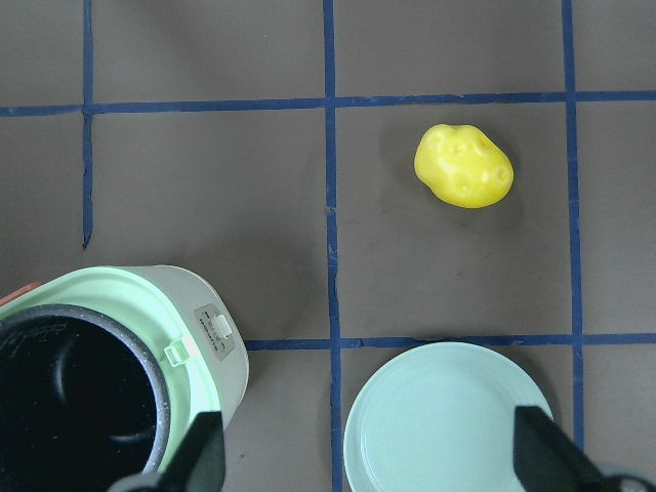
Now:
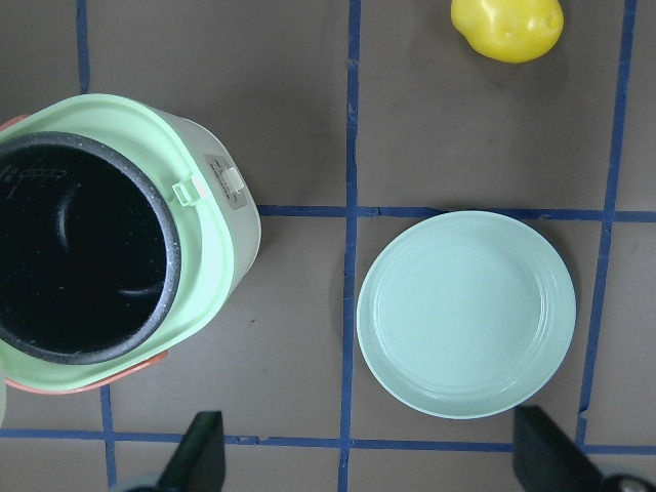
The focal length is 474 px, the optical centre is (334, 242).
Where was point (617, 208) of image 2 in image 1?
[585, 332]
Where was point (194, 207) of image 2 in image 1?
[184, 365]
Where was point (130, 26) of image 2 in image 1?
[132, 184]
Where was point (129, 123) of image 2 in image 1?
[127, 292]
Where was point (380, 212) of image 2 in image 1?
[362, 343]
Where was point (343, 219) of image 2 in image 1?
[328, 351]
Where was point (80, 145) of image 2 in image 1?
[81, 315]
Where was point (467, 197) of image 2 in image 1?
[443, 326]
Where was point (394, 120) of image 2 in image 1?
[370, 258]
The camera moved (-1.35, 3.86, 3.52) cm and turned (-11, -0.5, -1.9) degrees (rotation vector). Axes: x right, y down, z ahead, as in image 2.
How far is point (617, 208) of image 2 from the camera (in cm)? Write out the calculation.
Match in image 1: (585, 332)
Lens distortion: small
With the camera's turn undone = (585, 332) rotated by (11, 0.5, 1.9) degrees = (584, 248)
Parallax in y = 248 - 208 = 40 px
Pixels from centre = 248 - 242 = 6 px
Depth = (focal length * move down - pixels from centre * move ahead) / parallax = (474 * 3.86 - 6 * 3.52) / 40 = (1829.64 - 21.12) / 40 = 1808.52 / 40 = 45.2 cm
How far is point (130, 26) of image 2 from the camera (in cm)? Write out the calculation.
Match in image 1: (132, 184)
Lens distortion: small
With the camera's turn undone = (132, 184) rotated by (11, 0.5, 1.9) degrees = (132, 82)
Parallax in y = 82 - 26 = 56 px
Pixels from centre = 82 - 242 = -160 px
Depth = (focal length * move down - pixels from centre * move ahead) / parallax = (474 * 3.86 - (-160) * 3.52) / 56 = (1829.64 - (-563.2)) / 56 = 2392.84 / 56 = 42.7 cm
